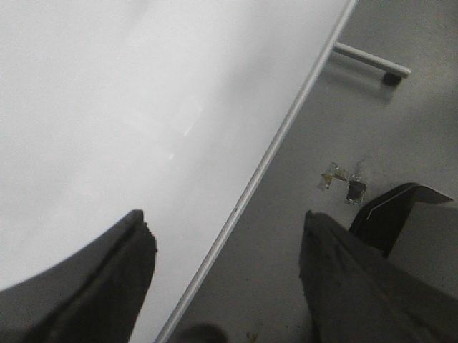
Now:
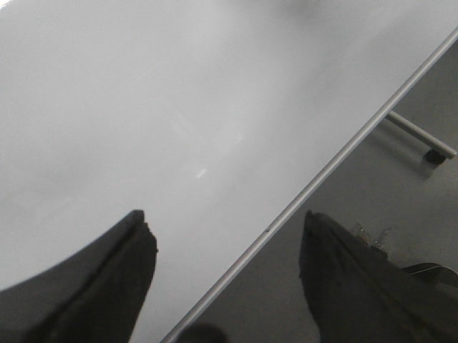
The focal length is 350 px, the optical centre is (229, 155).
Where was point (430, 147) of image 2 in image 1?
[384, 71]
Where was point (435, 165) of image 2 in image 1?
[394, 87]
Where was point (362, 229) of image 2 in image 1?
[338, 167]
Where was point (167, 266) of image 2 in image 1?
hidden
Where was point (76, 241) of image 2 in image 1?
hidden
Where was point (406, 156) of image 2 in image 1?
[364, 85]
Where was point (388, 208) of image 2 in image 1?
[358, 140]
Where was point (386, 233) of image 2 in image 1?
[360, 165]
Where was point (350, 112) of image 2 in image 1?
[286, 74]
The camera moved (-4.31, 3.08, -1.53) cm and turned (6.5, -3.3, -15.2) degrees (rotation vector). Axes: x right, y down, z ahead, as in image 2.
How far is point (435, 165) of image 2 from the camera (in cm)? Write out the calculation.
In image 1: (394, 87)
Lens distortion: small
Corrected for the turn = (394, 87) rotated by (-6.5, 3.3, 15.2) degrees = (425, 175)
Parallax in x = 425 - 435 = -10 px
Pixels from centre = 425 - 229 = 196 px
Depth = (focal length × move right - pixels from centre × move ahead) / parallax = (350 × (-4.31) - 196 × (-1.53)) / (-10) = (-1508.5 - (-299.88)) / (-10) = -1208.62 / (-10) = 120.9 cm
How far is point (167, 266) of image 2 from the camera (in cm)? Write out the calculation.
In image 1: hidden, so can't triangulate
Depth ≈ 38.6 cm
